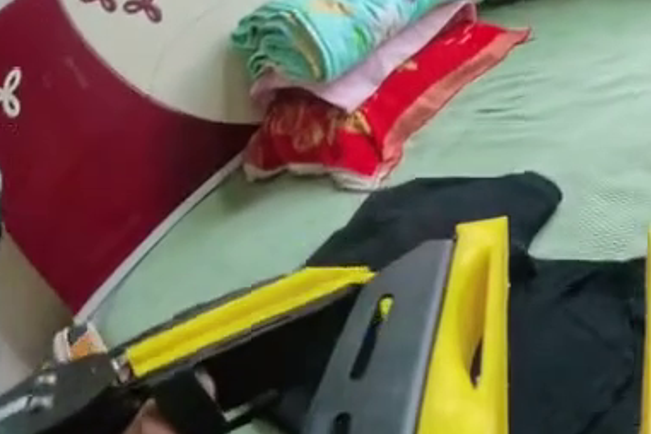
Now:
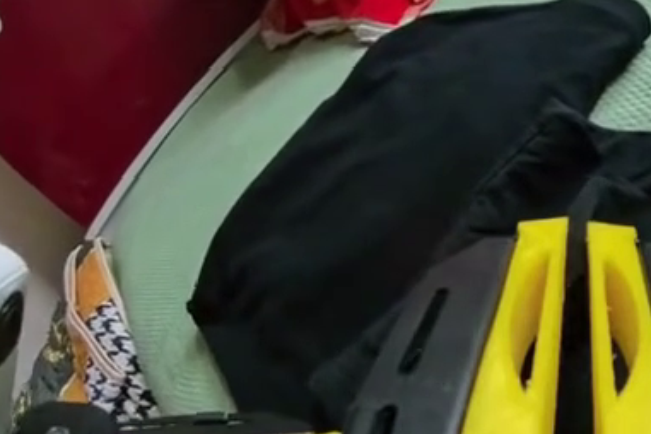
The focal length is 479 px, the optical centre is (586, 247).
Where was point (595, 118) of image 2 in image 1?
[531, 251]
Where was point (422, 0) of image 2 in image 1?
[389, 160]
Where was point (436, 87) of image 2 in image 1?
[427, 231]
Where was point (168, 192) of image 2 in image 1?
[166, 290]
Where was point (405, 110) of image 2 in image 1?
[406, 244]
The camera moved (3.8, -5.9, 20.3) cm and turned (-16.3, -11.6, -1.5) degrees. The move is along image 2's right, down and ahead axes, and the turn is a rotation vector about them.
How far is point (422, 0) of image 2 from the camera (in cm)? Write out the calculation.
In image 1: (389, 160)
Lens distortion: too large to triangulate
Depth ~ 56.4 cm
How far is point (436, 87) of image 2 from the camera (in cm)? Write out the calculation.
In image 1: (427, 231)
Lens distortion: too large to triangulate
Depth ~ 33.2 cm
